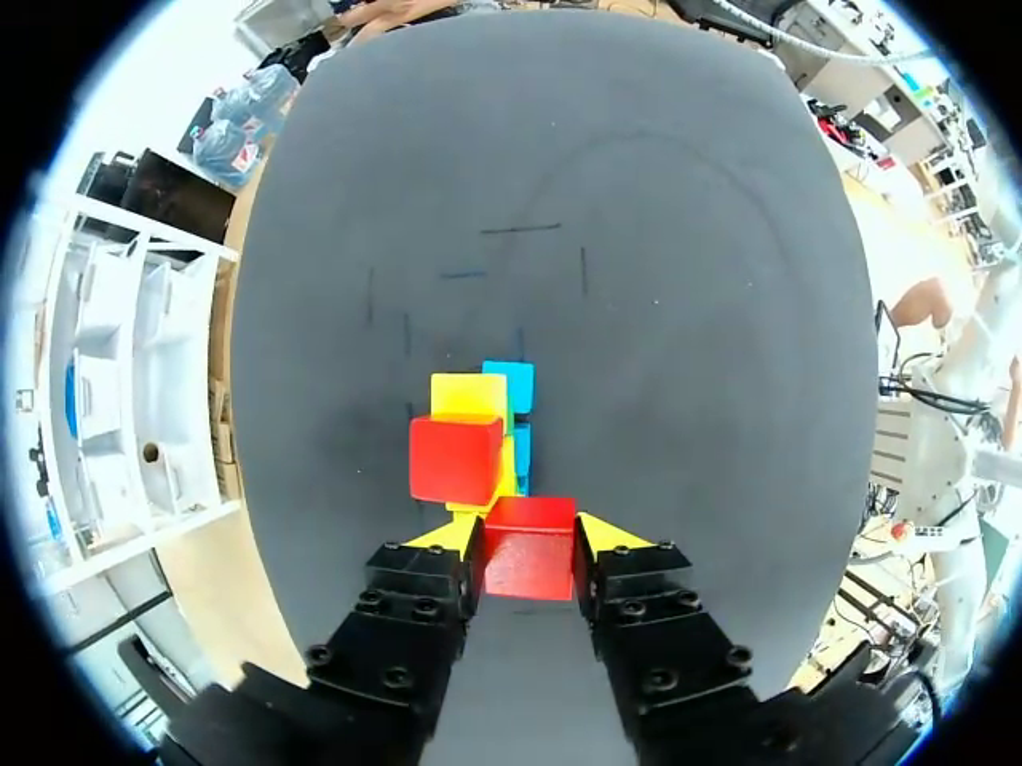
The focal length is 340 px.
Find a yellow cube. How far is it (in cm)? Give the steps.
Position in the image: (459, 394)
Edge pixels: (431, 402), (507, 402)
Span in the image = 507 - 431 = 76 px
Real span ≈ 3.3 cm
Distance from the camera = focal length · real span / span in the image = 340 · 3.3 / 76 = 14.8 cm
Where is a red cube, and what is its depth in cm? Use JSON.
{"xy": [452, 455], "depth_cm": 11.4}
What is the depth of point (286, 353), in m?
0.240
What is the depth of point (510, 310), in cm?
23.0
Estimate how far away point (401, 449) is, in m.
0.237
